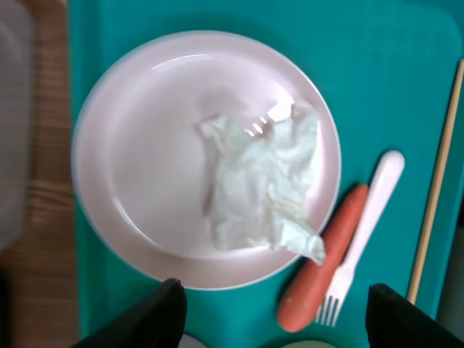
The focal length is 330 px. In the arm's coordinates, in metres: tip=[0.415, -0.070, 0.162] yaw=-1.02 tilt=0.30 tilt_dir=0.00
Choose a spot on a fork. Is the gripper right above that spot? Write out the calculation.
Fork: at (390, 168)
Going straight down, the gripper lands at: (242, 184)
Gap right in the picture ~ 0.119 m
Gap up in the picture ~ 0.011 m
Picture right, in the arm's axes = (cos(yaw), sin(yaw)) = (cos(-1.02), sin(-1.02)) = (0.523, -0.852)
Picture up, in the arm's axes = (-sin(yaw), cos(yaw)) = (0.852, 0.523)
Move = gap right * picture right + gap up * picture up = 0.119 * (0.523, -0.852) + 0.011 * (0.852, 0.523) = (0.072, -0.096) m
Goal = tip + move = (0.415, -0.070) + (0.072, -0.096) = (0.487, -0.166) m
Distance to move = sqrt(0.072**2 + (-0.096)**2) = 0.120 m
Lined up (within 0.02 m)? 0.120 >= 0.02, so no
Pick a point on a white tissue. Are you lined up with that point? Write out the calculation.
White tissue: at (266, 164)
Going straight down, the gripper lands at: (242, 184)
Gap right in the picture ~ 0.019 m
Gap up in the picture ~ 0.015 m
Picture right, in the arm's axes = (cos(yaw), sin(yaw)) = (cos(-1.02), sin(-1.02)) = (0.523, -0.852)
Picture up, in the arm's axes = (-sin(yaw), cos(yaw)) = (0.852, 0.523)
Move = gap right * picture right + gap up * picture up = 0.019 * (0.523, -0.852) + 0.015 * (0.852, 0.523) = (0.023, -0.008) m
Goal = tip + move = (0.415, -0.070) + (0.023, -0.008) = (0.438, -0.078) m
Distance to move = sqrt(0.023**2 + (-0.008)**2) = 0.024 m
Lined up (within 0.02 m)? 0.024 >= 0.02, so no
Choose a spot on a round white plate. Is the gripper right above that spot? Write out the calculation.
Round white plate: at (199, 74)
Going straight down, the gripper lands at: (242, 184)
Gap right in the picture ~ -0.029 m
Gap up in the picture ~ 0.079 m
Picture right, in the arm's axes = (cos(yaw), sin(yaw)) = (cos(-1.02), sin(-1.02)) = (0.523, -0.852)
Picture up, in the arm's axes = (-sin(yaw), cos(yaw)) = (0.852, 0.523)
Move = gap right * picture right + gap up * picture up = -0.029 * (0.523, -0.852) + 0.079 * (0.852, 0.523) = (0.052, 0.066) m
Goal = tip + move = (0.415, -0.070) + (0.052, 0.066) = (0.467, -0.004) m
Distance to move = sqrt(0.052**2 + 0.066**2) = 0.084 m
Lined up (within 0.02 m)? 0.084 >= 0.02, so no
